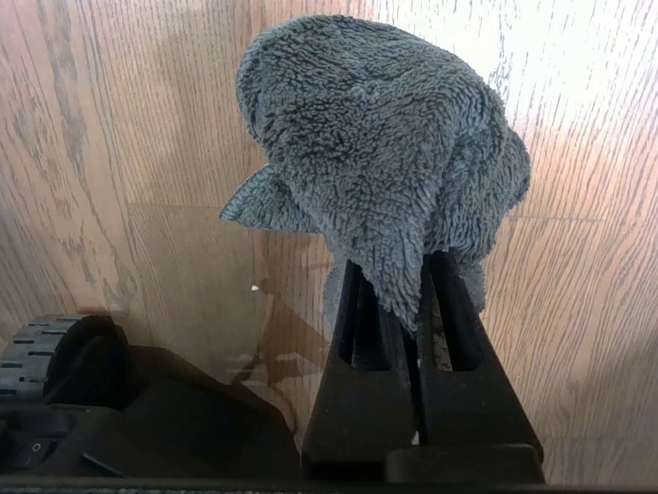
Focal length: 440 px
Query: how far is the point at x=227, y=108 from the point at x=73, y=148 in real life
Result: Roughly 17 cm
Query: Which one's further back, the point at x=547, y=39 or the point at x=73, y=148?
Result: The point at x=73, y=148
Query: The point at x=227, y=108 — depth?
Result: Roughly 43 cm
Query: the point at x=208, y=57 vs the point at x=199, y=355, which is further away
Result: The point at x=199, y=355
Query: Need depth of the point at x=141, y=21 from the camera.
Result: Roughly 41 cm
